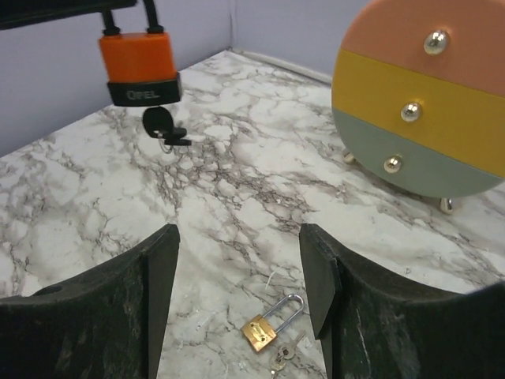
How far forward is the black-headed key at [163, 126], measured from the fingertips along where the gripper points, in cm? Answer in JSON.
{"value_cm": 9.8}
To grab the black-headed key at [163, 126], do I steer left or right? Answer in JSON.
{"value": "left"}
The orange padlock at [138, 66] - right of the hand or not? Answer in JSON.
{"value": false}
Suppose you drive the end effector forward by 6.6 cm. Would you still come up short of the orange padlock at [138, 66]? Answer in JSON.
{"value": true}
